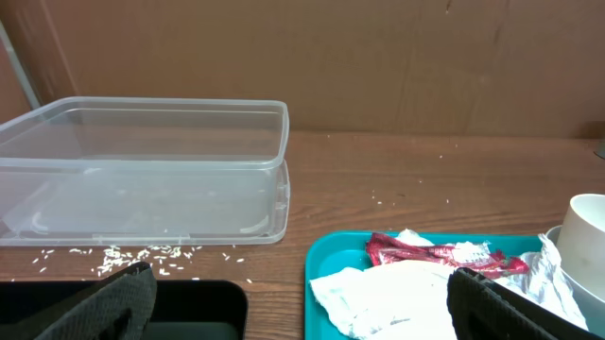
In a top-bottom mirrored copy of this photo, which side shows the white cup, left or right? right
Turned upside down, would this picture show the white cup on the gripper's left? yes
